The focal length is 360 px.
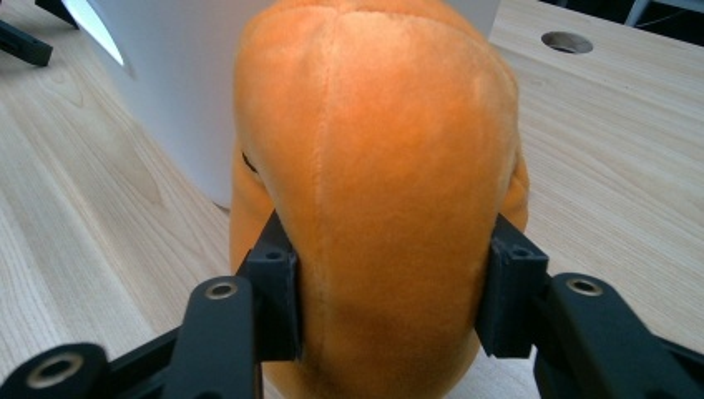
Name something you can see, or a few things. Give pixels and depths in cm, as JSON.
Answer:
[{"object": "plush ball", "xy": [377, 192], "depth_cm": 6.6}]

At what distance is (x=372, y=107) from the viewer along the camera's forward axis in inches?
2.54

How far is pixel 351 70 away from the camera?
0.065m

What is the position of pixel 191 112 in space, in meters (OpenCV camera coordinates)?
(-0.066, -0.037, 0.150)

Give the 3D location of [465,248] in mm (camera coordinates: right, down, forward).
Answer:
(23, 10, 73)

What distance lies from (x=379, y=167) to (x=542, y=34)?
405 mm

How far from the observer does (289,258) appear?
72 mm

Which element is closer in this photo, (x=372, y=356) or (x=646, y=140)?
(x=372, y=356)

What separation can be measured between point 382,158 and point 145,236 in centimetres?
18.9

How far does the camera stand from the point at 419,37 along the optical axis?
0.219 feet

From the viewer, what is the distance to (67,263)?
194 millimetres

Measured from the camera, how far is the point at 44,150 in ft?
0.836

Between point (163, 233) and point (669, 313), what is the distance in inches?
10.60

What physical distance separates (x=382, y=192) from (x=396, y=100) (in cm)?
1.7

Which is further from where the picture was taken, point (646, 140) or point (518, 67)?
point (518, 67)

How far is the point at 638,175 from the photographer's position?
238 mm

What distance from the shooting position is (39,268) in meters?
0.192

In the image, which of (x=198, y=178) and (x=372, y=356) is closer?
(x=372, y=356)
